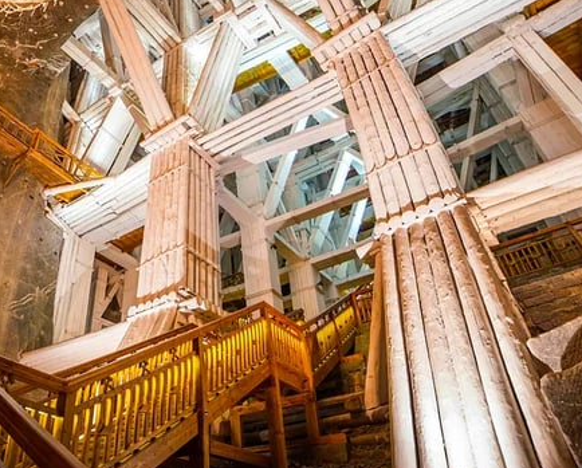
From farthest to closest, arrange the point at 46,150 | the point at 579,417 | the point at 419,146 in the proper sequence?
the point at 46,150
the point at 419,146
the point at 579,417

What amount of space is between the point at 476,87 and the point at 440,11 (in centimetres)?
765

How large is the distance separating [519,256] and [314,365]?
660 centimetres

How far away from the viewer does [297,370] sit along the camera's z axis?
571 centimetres

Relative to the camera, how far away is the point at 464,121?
16.1m

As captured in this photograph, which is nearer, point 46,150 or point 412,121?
point 412,121

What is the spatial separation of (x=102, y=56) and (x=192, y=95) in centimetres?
561

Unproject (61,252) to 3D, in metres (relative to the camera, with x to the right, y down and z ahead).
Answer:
(-5.32, 0.38, 9.44)

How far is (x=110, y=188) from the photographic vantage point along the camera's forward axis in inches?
348

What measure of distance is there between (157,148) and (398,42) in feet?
15.7

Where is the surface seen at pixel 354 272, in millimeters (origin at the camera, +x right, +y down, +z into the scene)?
(2267, 1283, 15535)

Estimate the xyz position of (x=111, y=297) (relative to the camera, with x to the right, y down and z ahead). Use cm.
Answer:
(-546, 182, 1268)

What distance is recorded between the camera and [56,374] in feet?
9.69

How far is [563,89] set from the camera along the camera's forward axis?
6.80 meters

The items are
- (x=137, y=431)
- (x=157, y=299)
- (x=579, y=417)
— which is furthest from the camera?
(x=157, y=299)

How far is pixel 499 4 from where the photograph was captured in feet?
19.6

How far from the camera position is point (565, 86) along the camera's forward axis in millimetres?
6818

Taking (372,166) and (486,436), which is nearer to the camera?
(486,436)

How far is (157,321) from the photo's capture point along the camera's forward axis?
5.98 m

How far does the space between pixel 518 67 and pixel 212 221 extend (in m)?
8.25

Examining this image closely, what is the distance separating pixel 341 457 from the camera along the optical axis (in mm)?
4944

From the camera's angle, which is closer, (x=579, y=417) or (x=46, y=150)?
(x=579, y=417)

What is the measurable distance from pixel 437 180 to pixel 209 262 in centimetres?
383
